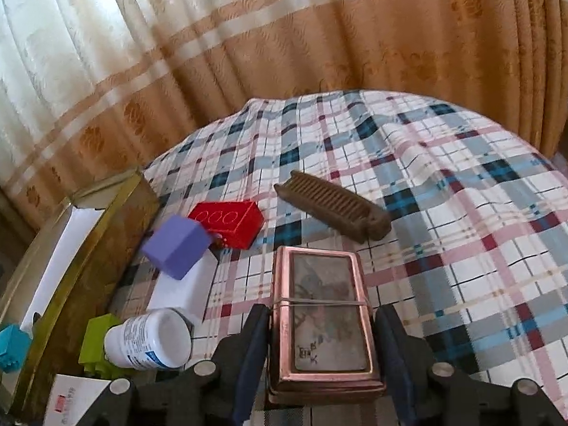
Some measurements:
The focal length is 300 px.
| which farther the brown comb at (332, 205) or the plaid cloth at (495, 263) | brown comb |
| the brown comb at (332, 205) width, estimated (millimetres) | 27 |
